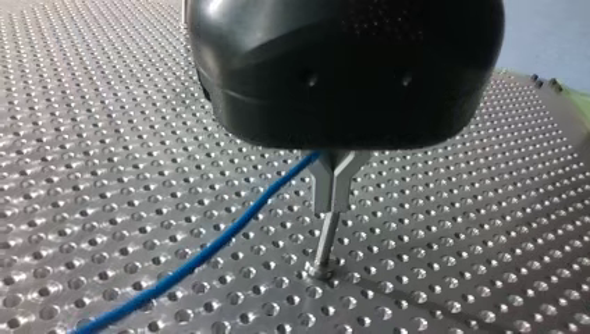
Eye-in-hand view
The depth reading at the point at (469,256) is 289 mm.
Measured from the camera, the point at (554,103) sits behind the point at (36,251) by 359 mm.
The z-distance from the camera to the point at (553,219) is 344 mm.
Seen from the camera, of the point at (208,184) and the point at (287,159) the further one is the point at (287,159).
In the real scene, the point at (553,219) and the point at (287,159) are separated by 222 mm, point to point.
